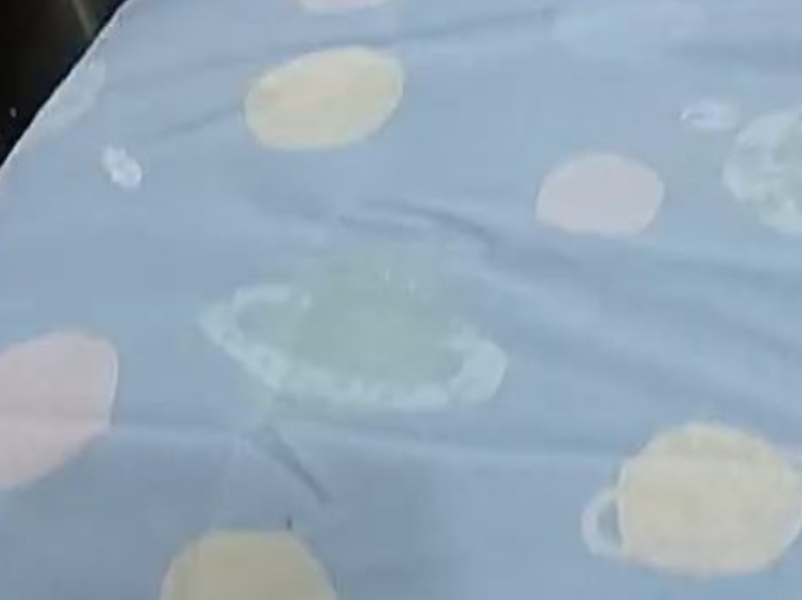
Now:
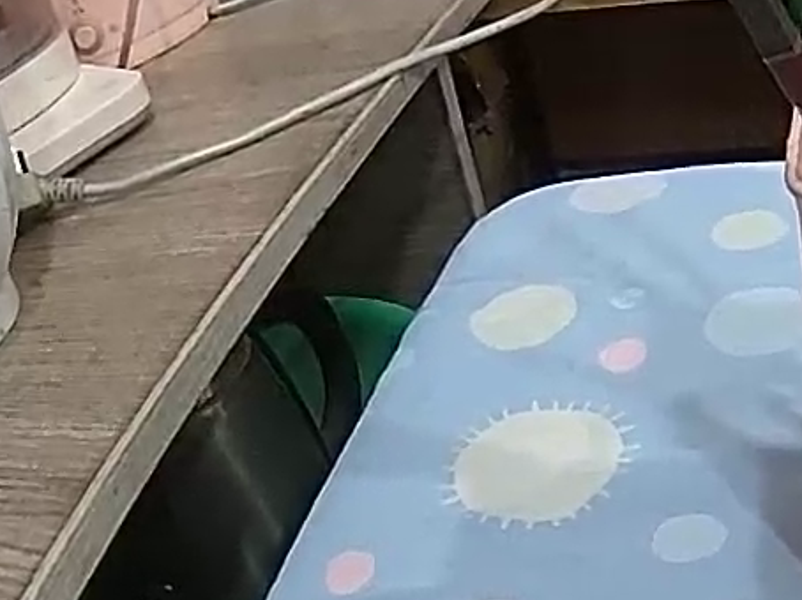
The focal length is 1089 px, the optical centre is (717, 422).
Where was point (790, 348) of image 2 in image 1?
out of view
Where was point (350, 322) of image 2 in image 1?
out of view
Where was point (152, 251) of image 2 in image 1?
out of view
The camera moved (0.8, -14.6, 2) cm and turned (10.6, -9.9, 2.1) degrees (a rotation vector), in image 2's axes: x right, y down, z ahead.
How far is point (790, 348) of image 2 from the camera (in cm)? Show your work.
Same point in image 1: out of view, so can't triangulate
Depth by eye: about 42.5 cm
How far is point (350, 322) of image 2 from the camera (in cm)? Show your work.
Same point in image 1: out of view, so can't triangulate
Depth by eye: about 76.6 cm
